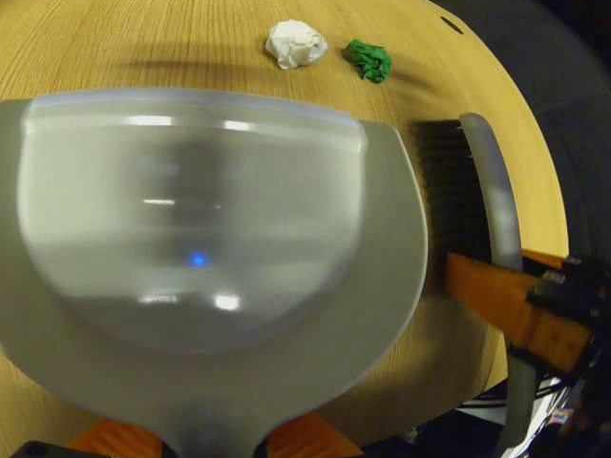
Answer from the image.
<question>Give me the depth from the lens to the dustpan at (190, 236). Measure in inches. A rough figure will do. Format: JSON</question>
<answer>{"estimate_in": 5}</answer>
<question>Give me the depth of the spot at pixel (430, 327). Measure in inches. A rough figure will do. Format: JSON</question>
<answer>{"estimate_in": 8}</answer>
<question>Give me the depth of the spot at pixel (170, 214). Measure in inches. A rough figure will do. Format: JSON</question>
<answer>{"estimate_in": 5}</answer>
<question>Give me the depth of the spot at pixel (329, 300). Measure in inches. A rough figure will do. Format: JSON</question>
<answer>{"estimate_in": 6}</answer>
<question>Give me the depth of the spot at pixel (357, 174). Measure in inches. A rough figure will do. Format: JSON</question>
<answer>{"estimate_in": 6}</answer>
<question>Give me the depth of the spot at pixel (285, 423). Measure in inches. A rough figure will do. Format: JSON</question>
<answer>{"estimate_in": 4}</answer>
